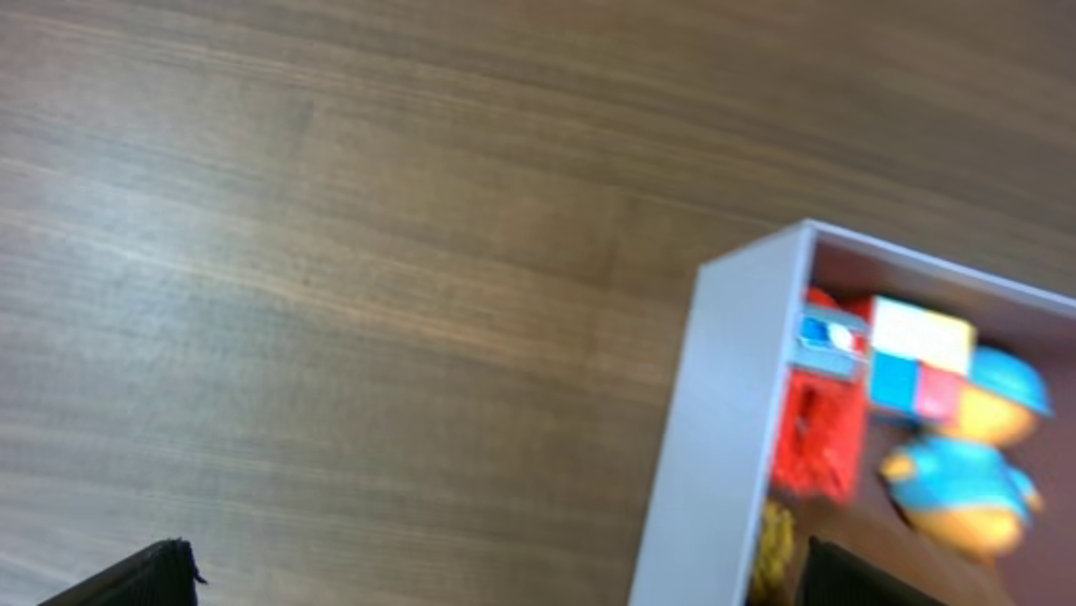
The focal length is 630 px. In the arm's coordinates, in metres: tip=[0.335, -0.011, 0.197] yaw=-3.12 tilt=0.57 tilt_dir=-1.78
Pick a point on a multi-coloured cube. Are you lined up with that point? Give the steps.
Multi-coloured cube: pixel (922, 339)
Going straight down, the gripper lands at: (433, 462)
Error right in the image ≈ 0.219 m
Error up in the image ≈ 0.058 m
Image right, in the arm's axes = (cos(yaw), sin(yaw)) = (cos(-3.12), sin(-3.12)) = (-1.000, -0.022)
Image up, in the arm's axes = (-sin(yaw), cos(yaw)) = (0.022, -1.000)
Move = error right * image right + error up * image up = 0.219 * (-1.000, -0.022) + 0.058 * (0.022, -1.000) = (-0.218, -0.063) m
Target = tip + move = (0.335, -0.011) + (-0.218, -0.063) = (0.117, -0.074) m
Distance to move = sqrt((-0.218)^2 + (-0.063)^2) = 0.227 m
Lined up (within 0.02 m)? 0.227 >= 0.02, so no
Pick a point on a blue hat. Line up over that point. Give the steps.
Blue hat: pixel (1005, 376)
Going straight down, the gripper lands at: (433, 462)
Error right in the image ≈ 0.269 m
Error up in the image ≈ 0.043 m
Image right, in the arm's axes = (cos(yaw), sin(yaw)) = (cos(-3.12), sin(-3.12)) = (-1.000, -0.022)
Image up, in the arm's axes = (-sin(yaw), cos(yaw)) = (0.022, -1.000)
Move = error right * image right + error up * image up = 0.269 * (-1.000, -0.022) + 0.043 * (0.022, -1.000) = (-0.268, -0.049) m
Target = tip + move = (0.335, -0.011) + (-0.268, -0.049) = (0.067, -0.060) m
Distance to move = sqrt((-0.268)^2 + (-0.049)^2) = 0.272 m
Lined up before the move (within 0.02 m)? 0.272 >= 0.02, so no
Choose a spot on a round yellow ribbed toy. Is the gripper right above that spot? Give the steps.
Round yellow ribbed toy: pixel (777, 543)
Going straight down, the gripper lands at: (433, 462)
Error right in the image ≈ 0.159 m
Error up in the image ≈ -0.035 m
Image right, in the arm's axes = (cos(yaw), sin(yaw)) = (cos(-3.12), sin(-3.12)) = (-1.000, -0.022)
Image up, in the arm's axes = (-sin(yaw), cos(yaw)) = (0.022, -1.000)
Move = error right * image right + error up * image up = 0.159 * (-1.000, -0.022) + (-0.035) * (0.022, -1.000) = (-0.160, 0.032) m
Target = tip + move = (0.335, -0.011) + (-0.160, 0.032) = (0.175, 0.021) m
Distance to move = sqrt((-0.160)^2 + 0.032^2) = 0.163 m
Lined up (within 0.02 m)? 0.163 >= 0.02, so no
